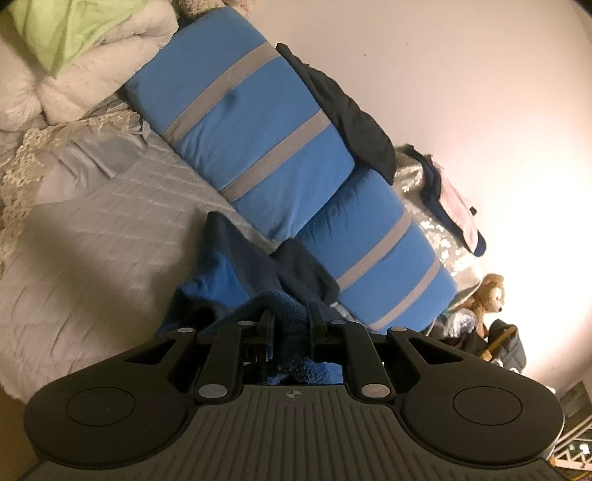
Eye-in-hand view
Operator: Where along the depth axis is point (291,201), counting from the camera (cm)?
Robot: 61.3 centimeters
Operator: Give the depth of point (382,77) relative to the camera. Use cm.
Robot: 74.2 centimeters
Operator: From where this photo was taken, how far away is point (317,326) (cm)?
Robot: 10.5 centimeters
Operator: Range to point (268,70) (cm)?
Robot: 48.1 centimeters
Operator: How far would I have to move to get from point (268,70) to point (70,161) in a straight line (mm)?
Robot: 412 millimeters
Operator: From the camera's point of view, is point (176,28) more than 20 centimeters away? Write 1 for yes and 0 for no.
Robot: 1
